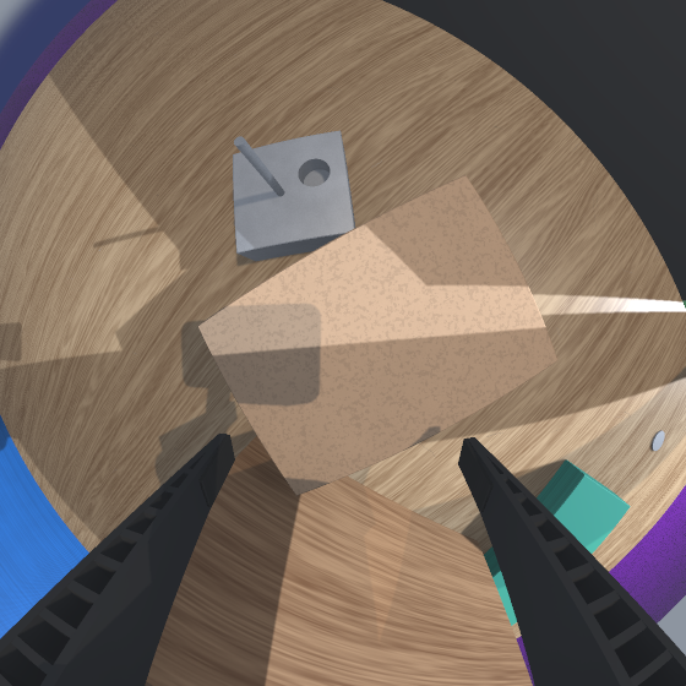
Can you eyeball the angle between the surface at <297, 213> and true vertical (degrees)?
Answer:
90
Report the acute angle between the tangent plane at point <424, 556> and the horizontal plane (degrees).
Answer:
90
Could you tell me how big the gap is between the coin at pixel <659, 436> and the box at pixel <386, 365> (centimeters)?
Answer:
21.6
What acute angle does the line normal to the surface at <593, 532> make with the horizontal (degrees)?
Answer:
90
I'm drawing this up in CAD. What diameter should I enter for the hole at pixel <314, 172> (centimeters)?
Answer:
1.9
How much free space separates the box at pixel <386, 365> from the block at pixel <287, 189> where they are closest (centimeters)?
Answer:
0.7
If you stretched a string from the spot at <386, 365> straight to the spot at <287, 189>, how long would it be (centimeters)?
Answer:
11.7
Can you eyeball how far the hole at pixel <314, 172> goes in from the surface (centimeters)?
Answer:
1.5
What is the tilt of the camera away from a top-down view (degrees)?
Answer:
8
